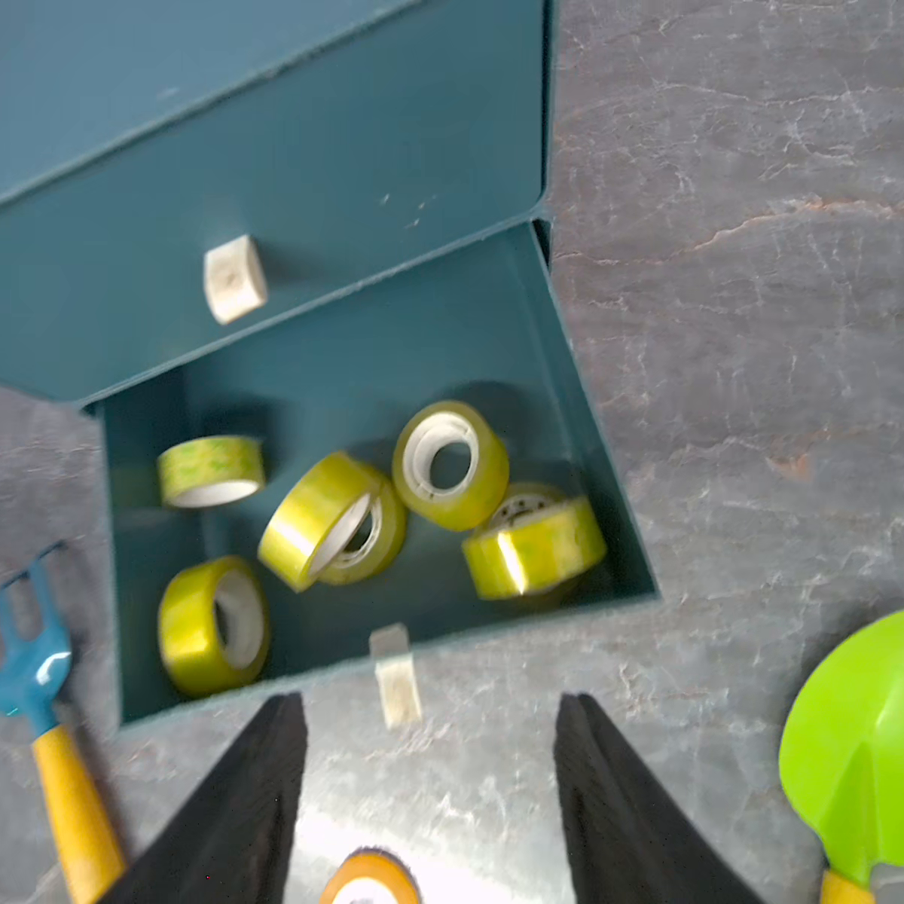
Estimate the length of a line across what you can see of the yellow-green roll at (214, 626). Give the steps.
Real size ≈ 4.4 cm
Opposite edges: (160, 642), (268, 611)
Size in the image = √((268 - 160)² + (642 - 611)²) = 112 px
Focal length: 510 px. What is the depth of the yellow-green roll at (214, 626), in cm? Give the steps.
Distance from the camera = focal length · real size / size in the image = 510 · 4.4 / 112 = 20.0 cm
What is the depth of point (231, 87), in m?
0.104
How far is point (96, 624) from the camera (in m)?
0.334
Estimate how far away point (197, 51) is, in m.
0.109
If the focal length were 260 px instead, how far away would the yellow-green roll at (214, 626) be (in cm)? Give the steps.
Distance from the camera = focal length · real size / size in the image = 260 · 4.4 / 112 = 10.2 cm
